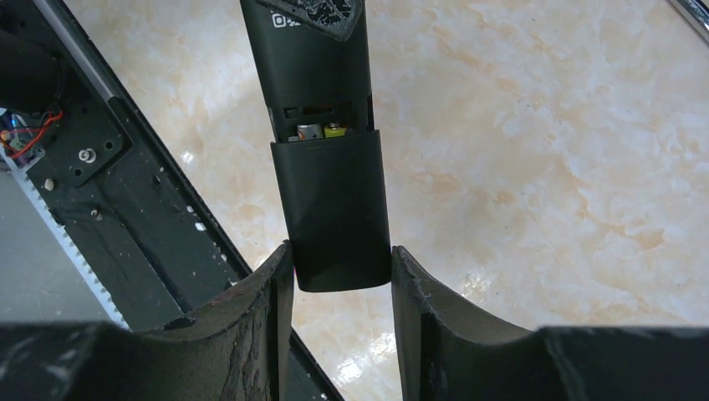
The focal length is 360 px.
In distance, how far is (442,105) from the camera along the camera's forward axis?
291mm

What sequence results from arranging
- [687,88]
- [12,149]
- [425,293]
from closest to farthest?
1. [425,293]
2. [687,88]
3. [12,149]

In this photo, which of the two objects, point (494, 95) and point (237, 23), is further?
point (237, 23)

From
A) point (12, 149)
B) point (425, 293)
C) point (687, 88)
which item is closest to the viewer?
point (425, 293)

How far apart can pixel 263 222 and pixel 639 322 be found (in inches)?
12.29

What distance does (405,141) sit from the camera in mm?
296

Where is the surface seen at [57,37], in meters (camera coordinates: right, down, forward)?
(-0.275, -0.154, 0.331)

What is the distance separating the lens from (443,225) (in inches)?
11.60

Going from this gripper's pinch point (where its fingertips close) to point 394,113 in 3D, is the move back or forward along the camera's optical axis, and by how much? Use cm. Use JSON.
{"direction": "forward", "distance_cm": 14.8}

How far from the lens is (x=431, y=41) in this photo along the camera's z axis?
29.0 cm

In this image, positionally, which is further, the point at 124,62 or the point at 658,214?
the point at 124,62

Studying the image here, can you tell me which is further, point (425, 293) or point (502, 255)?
point (502, 255)

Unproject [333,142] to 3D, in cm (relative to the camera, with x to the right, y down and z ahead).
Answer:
(-0.7, -2.0, 12.2)

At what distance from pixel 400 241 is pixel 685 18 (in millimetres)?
268

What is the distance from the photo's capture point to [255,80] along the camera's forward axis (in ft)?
1.021

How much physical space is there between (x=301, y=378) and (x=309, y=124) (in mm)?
265

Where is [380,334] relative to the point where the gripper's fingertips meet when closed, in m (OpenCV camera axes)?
(0.026, 0.091, 0.156)

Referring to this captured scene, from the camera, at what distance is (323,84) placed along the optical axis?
0.118 meters

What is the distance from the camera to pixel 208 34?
0.316m

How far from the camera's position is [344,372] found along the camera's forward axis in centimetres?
31.1

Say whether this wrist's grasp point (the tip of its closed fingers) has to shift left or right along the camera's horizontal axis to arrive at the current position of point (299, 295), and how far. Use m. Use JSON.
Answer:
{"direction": "left", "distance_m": 0.044}

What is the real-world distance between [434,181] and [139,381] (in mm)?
273

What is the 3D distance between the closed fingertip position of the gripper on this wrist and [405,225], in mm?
157

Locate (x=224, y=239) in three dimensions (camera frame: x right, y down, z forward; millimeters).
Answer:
(-118, 33, 327)

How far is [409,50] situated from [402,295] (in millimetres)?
241

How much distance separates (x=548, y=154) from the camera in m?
0.282

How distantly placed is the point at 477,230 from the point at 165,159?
0.283 meters
